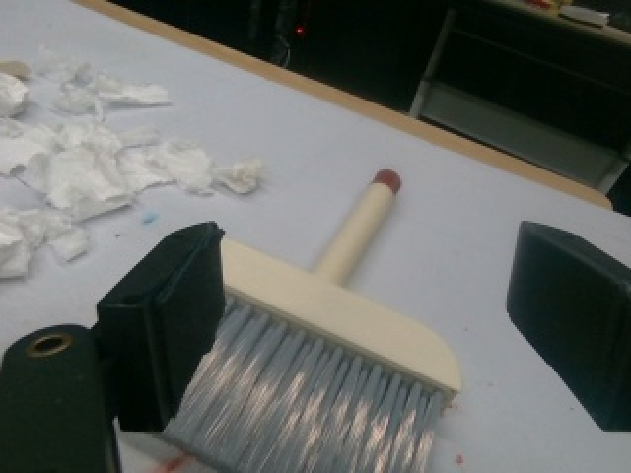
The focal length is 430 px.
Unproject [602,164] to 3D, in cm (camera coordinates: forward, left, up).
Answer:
(144.8, -100.2, 25.1)

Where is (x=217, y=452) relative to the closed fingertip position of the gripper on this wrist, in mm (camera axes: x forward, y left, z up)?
(52, 50, -74)

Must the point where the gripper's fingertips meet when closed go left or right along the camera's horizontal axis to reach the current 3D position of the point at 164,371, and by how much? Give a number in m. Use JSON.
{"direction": "left", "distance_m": 0.038}

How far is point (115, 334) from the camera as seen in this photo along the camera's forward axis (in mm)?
67

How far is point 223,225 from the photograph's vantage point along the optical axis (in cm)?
27.6

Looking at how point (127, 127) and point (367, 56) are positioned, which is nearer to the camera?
point (127, 127)

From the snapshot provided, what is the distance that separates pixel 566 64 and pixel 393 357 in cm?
155.4

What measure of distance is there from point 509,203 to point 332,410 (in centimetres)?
26.4

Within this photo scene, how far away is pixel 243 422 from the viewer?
178 millimetres

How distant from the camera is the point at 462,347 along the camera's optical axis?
23.3 centimetres

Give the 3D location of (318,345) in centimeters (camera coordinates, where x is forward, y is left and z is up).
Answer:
(20.5, -0.2, -5.3)

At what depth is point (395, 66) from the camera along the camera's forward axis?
66.31 inches

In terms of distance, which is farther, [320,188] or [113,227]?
[320,188]

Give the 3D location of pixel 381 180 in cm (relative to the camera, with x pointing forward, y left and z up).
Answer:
(32.9, -5.1, 4.3)

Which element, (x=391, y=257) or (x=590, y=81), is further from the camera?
(x=590, y=81)

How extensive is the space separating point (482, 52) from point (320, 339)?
61.08 inches

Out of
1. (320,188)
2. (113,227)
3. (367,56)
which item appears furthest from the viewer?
(367,56)

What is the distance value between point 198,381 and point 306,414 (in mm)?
50

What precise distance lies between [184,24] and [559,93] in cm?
128.7

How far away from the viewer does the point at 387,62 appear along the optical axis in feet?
5.585

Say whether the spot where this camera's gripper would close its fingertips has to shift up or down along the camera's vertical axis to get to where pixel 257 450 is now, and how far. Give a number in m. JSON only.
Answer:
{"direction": "down", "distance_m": 0.076}

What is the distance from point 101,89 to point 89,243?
202 millimetres

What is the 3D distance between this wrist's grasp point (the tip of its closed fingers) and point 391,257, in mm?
176

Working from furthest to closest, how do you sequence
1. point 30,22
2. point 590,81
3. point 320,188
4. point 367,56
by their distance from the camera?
point 367,56
point 590,81
point 30,22
point 320,188

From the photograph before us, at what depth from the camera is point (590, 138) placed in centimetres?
143.5

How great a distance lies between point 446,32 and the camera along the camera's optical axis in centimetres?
148.4

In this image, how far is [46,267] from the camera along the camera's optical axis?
0.223 metres
